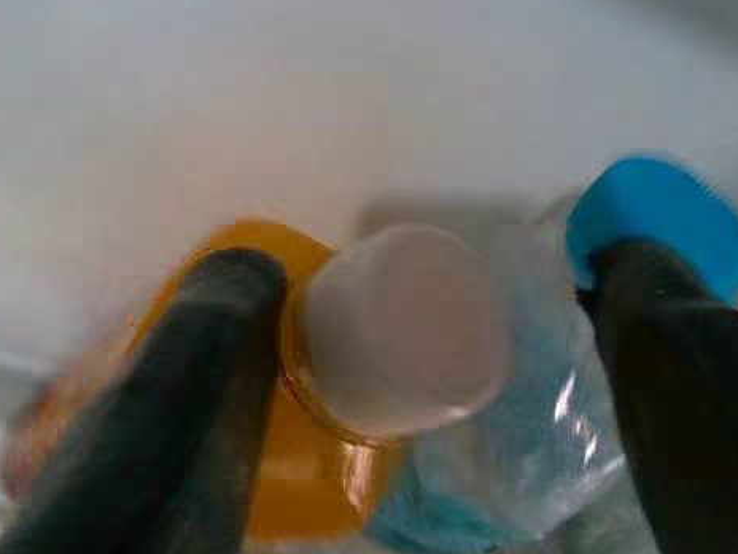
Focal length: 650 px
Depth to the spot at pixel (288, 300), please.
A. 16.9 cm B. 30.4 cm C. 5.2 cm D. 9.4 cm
D
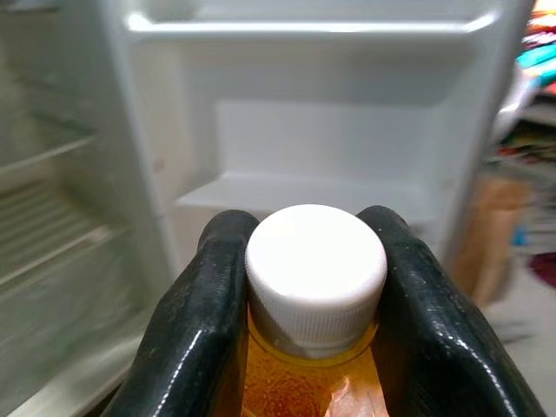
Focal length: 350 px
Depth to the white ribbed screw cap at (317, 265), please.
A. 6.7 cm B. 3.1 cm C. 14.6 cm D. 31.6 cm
A
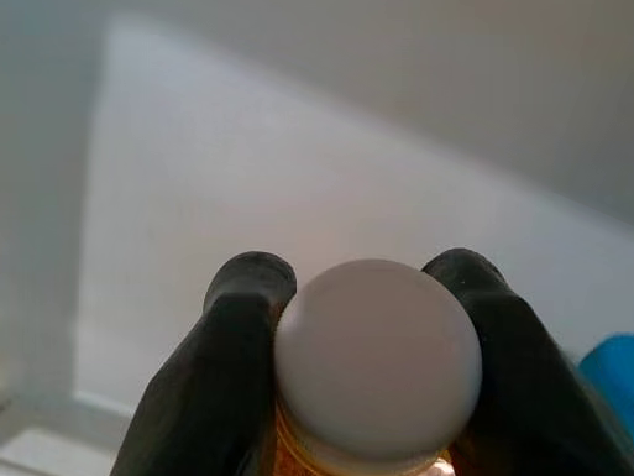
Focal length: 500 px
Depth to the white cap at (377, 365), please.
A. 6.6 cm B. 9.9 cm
A
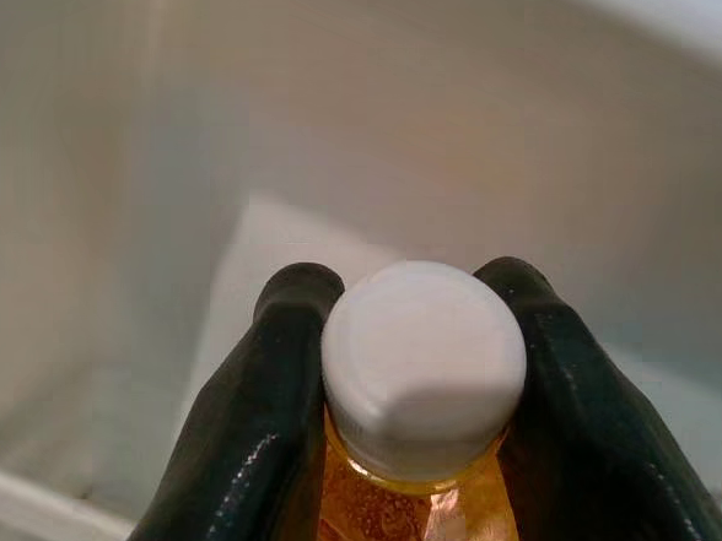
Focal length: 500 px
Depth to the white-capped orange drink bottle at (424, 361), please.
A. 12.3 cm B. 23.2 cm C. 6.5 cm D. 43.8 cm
C
